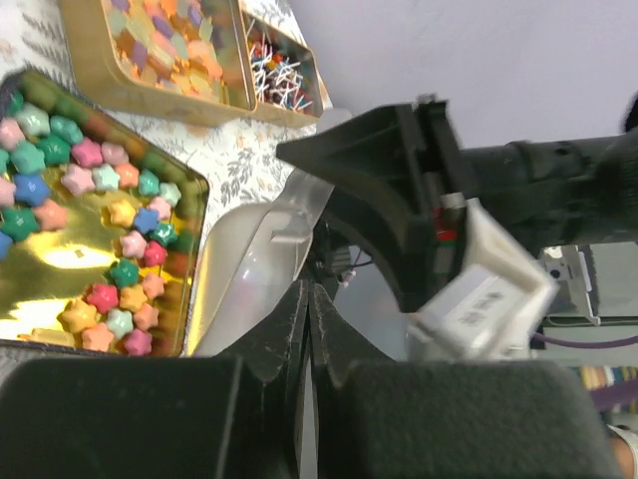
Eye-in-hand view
(1) What's the range from the camera to the spot at column 503, row 246?
a) 8.7 cm
b) 5.0 cm
c) 2.9 cm
d) 15.1 cm
Solution: d
(2) whats closer to the camera the spot at column 383, row 292 or the spot at column 50, row 320
a) the spot at column 50, row 320
b) the spot at column 383, row 292
Solution: a
(3) i need the depth for the spot at column 347, row 125
a) 23.9 cm
b) 45.9 cm
Solution: a
(4) The spot at column 147, row 262 or the spot at column 332, row 213, farther from camera?
a) the spot at column 147, row 262
b) the spot at column 332, row 213
Solution: a
(5) How far away does the spot at column 545, row 200 sit from the point where this was shot?
a) 19.0 cm
b) 2.0 cm
c) 9.0 cm
d) 4.3 cm
Solution: a
(6) How long would a straight line from the spot at column 503, row 246 to the spot at column 383, row 292 be?
a) 74.4 cm
b) 333.9 cm
c) 35.1 cm
d) 157.7 cm
Solution: a
